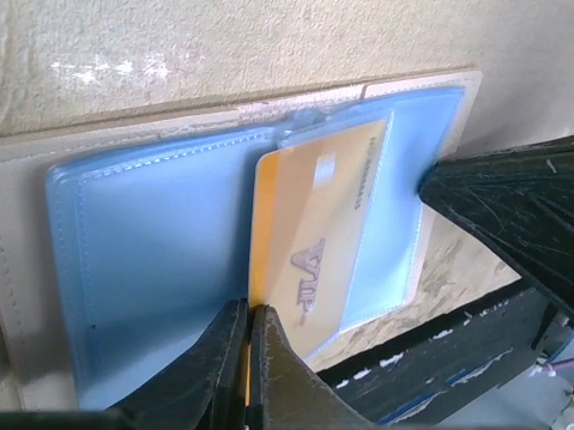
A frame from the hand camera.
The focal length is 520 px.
How far away from the viewer does the point at (376, 347) sit (mm)?
264 millimeters

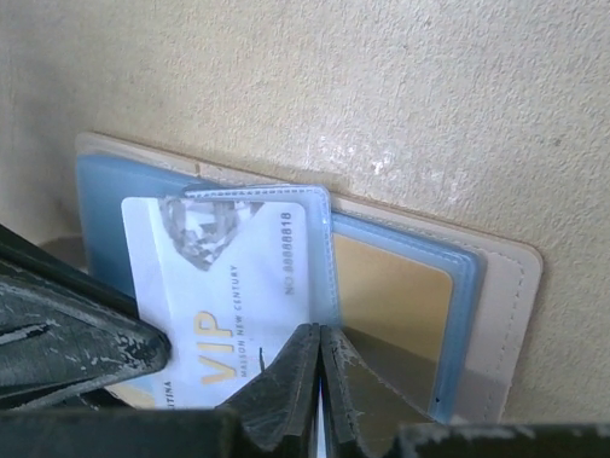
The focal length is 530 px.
How far away from the viewer does the point at (83, 65) sit (mm)?
182 millimeters

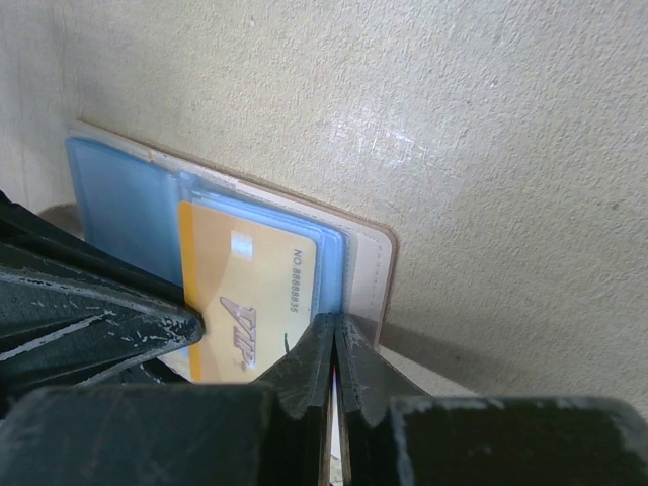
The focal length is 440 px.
How far away from the viewer does the point at (157, 129) sit (mm)?
167 millimeters

